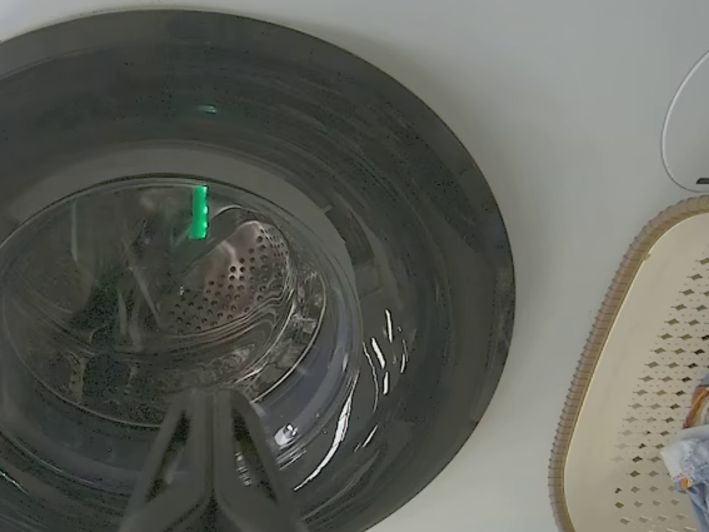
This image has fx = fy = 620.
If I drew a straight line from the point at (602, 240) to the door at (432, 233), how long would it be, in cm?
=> About 14.6 cm.
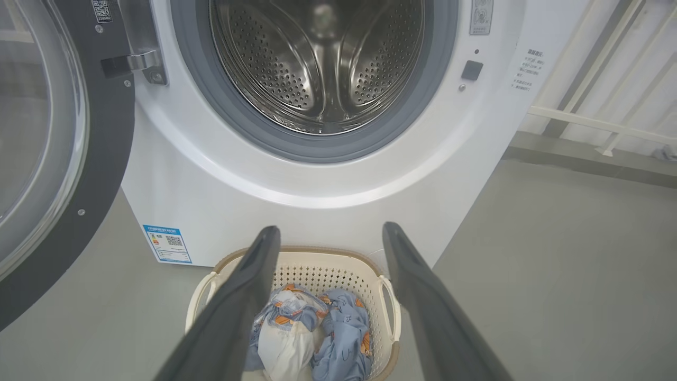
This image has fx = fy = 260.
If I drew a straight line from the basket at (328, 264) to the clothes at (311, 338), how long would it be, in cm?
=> About 12.6 cm.
